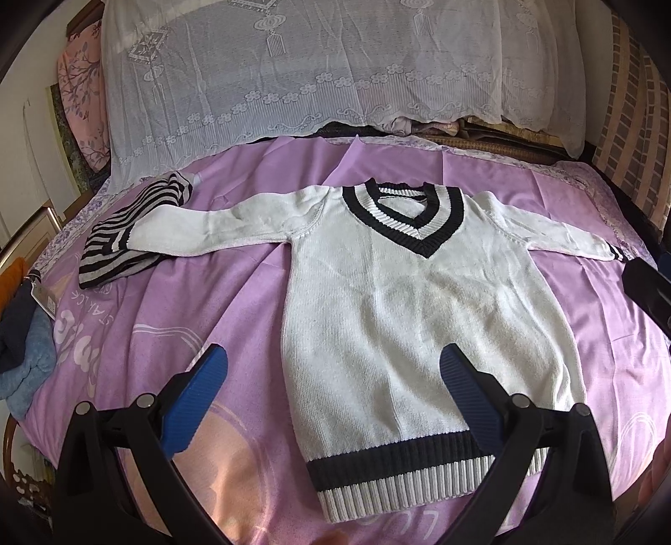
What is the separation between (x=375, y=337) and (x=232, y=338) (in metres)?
0.139

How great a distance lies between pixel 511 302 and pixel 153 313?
422 millimetres

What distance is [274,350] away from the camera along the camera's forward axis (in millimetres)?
237

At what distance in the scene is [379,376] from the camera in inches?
8.22

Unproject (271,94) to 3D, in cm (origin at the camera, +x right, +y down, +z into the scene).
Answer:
(-19.9, -57.5, 65.7)

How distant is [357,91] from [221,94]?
441 mm

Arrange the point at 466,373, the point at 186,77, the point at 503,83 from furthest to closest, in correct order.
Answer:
1. the point at 186,77
2. the point at 503,83
3. the point at 466,373

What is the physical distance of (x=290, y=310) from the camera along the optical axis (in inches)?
10.42

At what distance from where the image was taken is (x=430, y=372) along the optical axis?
206 mm

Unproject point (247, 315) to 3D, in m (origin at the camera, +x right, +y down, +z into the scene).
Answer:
(-0.091, 0.043, 0.260)

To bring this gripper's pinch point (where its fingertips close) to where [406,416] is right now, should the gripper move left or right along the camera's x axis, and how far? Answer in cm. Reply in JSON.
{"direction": "right", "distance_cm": 5.8}

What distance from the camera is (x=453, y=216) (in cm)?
37.9

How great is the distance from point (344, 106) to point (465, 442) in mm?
864

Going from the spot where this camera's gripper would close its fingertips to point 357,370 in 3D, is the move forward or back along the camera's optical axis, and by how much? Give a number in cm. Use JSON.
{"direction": "forward", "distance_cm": 8.4}

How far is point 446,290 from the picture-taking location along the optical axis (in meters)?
0.268

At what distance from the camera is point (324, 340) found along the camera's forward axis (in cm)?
24.1

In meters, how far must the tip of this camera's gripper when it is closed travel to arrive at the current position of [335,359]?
0.102

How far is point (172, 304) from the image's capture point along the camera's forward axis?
28.0 cm

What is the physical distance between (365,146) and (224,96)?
0.504 meters

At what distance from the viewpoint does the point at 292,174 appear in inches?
21.28

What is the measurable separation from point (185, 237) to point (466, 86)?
84.1 cm

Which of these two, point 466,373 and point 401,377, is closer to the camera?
point 466,373

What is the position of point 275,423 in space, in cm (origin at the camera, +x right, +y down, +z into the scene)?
(-4.9, 12.4, 18.8)

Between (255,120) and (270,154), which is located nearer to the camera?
(270,154)

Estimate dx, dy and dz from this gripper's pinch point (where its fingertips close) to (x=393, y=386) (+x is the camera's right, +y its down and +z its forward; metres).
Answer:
(0.050, 0.059, 0.069)

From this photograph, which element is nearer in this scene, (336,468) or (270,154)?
(336,468)

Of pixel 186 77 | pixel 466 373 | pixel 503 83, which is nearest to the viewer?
pixel 466 373
